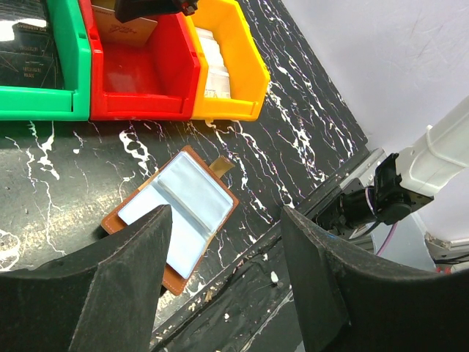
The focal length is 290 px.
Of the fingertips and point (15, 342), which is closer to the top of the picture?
the fingertips

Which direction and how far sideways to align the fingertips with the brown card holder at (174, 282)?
2.0 inches to the left

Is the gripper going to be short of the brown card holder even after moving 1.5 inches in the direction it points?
no

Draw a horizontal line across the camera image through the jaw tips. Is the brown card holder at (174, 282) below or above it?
below

